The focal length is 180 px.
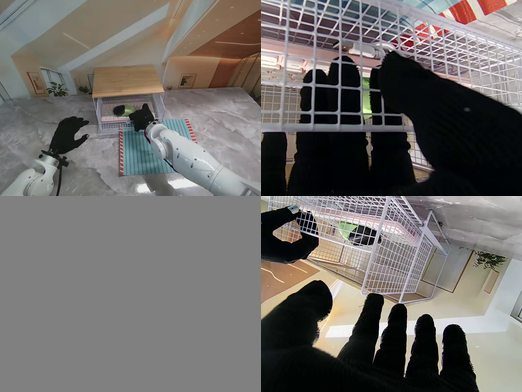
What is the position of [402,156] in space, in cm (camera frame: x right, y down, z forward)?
(0.5, 3.2, 10.6)

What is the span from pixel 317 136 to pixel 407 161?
0.167 feet

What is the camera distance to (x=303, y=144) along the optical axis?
90 mm

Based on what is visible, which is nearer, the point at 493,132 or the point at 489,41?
the point at 493,132

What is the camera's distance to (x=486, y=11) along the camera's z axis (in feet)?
0.501

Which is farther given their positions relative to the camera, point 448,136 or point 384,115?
point 384,115

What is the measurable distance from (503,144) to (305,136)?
82 millimetres

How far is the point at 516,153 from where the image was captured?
0.168 ft

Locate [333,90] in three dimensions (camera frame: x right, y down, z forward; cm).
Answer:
(-3.3, -0.4, 10.1)

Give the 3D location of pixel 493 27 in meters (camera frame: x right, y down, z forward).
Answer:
(0.091, -0.064, 0.186)

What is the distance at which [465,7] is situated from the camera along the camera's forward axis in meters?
0.152

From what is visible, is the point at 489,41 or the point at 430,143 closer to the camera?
the point at 430,143

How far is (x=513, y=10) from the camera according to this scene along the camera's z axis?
16.4cm

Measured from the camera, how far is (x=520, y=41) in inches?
8.51

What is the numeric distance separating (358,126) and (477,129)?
0.057 m

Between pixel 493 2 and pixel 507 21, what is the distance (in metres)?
0.043

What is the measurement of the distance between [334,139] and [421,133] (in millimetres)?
52

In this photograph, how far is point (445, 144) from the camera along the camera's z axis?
0.059 meters

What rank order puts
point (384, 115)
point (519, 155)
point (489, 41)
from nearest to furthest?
point (519, 155), point (384, 115), point (489, 41)

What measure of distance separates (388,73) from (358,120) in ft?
0.108

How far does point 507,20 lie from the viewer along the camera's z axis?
0.178m

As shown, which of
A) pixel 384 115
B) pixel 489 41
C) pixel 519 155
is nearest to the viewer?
pixel 519 155

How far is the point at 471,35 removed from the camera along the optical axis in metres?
0.178
